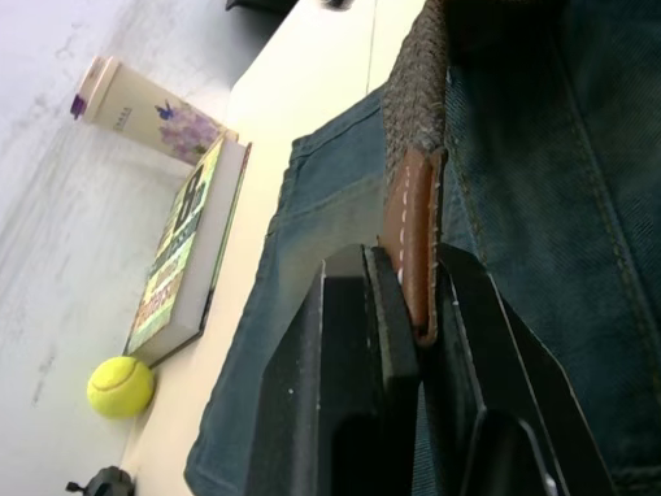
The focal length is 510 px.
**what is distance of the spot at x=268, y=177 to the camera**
49.5 centimetres

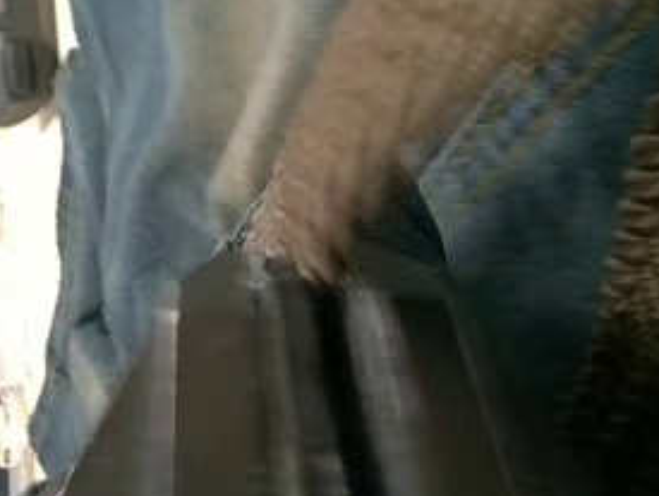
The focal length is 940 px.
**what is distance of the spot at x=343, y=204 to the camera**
8.0 centimetres

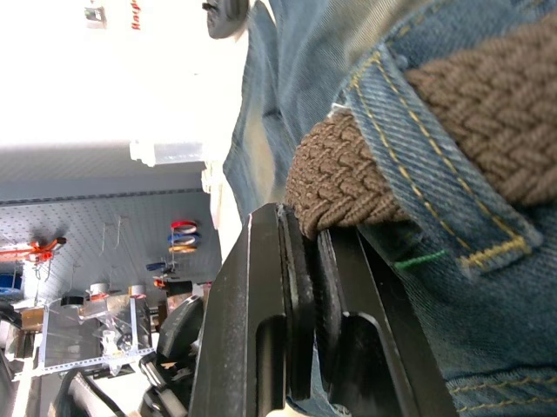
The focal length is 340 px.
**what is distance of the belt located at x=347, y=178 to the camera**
6.9 centimetres

